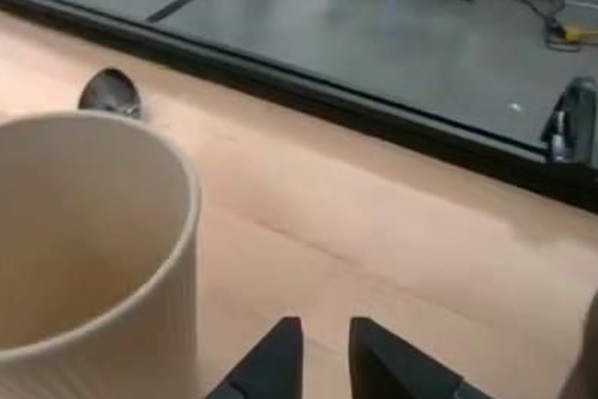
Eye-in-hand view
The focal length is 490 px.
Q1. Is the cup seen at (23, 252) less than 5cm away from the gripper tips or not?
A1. No

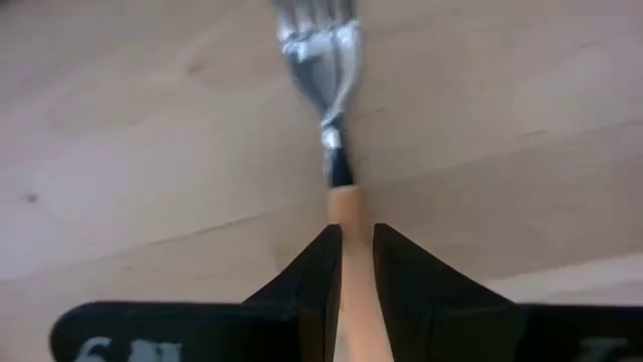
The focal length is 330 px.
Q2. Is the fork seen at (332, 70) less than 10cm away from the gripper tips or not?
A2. Yes

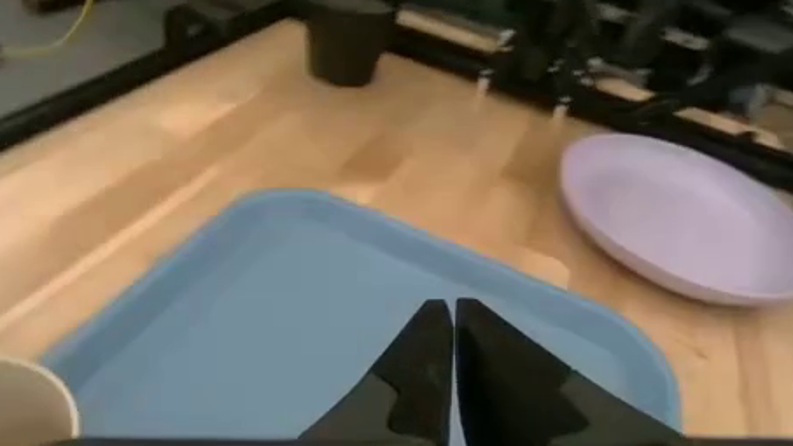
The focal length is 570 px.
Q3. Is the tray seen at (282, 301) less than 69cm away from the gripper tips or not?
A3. Yes

